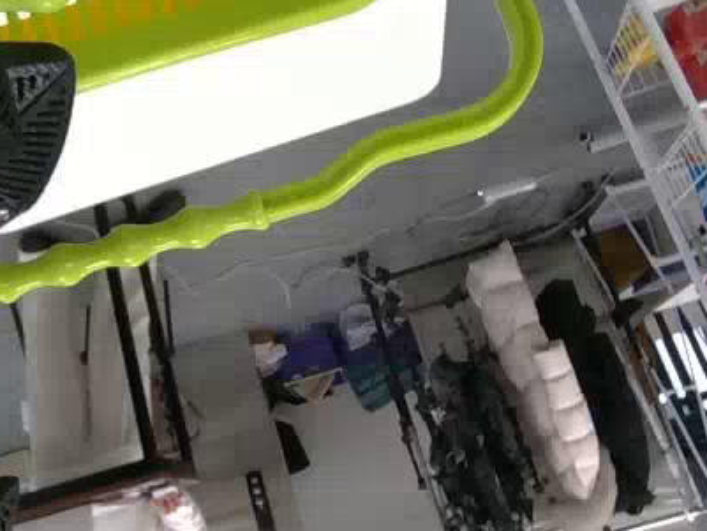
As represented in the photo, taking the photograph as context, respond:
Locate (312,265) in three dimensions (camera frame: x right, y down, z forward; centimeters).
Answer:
(-20.2, 0.4, 336.2)

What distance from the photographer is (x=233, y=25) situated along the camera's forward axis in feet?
1.144

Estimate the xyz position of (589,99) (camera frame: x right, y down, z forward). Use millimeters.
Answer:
(863, -606, 2685)

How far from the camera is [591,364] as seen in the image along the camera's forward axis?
3.195 metres

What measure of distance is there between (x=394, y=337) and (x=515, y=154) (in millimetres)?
1330

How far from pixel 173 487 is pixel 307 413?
10.572 ft

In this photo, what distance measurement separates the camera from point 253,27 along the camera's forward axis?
0.349m

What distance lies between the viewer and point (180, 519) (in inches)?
75.35

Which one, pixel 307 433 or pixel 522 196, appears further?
pixel 307 433

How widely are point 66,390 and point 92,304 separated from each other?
13.85 inches

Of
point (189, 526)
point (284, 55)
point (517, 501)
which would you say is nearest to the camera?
point (284, 55)

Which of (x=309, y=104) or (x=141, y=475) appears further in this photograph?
(x=141, y=475)

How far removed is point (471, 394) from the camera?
10.043ft

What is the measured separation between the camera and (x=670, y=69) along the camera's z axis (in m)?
1.294

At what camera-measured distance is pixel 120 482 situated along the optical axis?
157.2cm

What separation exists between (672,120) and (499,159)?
0.653 metres

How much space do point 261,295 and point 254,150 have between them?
2677mm

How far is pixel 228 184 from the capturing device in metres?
2.469

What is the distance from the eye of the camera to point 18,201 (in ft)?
0.757

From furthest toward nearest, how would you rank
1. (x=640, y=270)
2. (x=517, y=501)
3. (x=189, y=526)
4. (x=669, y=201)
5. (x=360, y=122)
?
1. (x=640, y=270)
2. (x=517, y=501)
3. (x=360, y=122)
4. (x=189, y=526)
5. (x=669, y=201)

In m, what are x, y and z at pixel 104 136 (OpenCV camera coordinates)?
(-0.269, -0.139, 0.738)

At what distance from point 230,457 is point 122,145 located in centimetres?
319.9

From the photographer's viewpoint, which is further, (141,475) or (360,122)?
(360,122)
